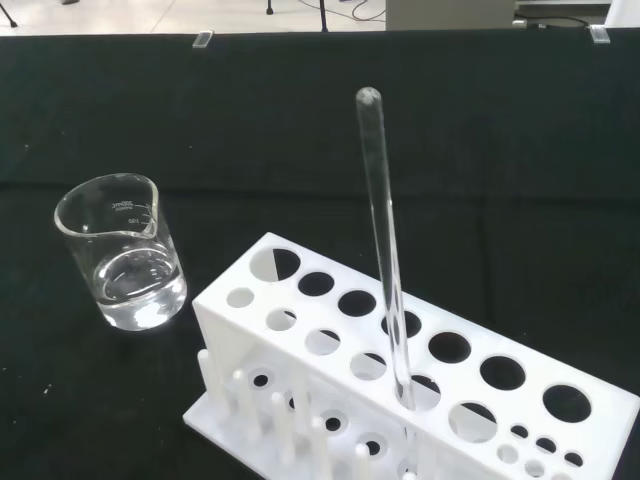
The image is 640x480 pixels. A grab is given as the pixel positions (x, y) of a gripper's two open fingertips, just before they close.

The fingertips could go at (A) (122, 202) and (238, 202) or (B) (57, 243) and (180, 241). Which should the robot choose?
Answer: B

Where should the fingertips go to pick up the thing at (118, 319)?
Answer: [[53, 258], [181, 214]]

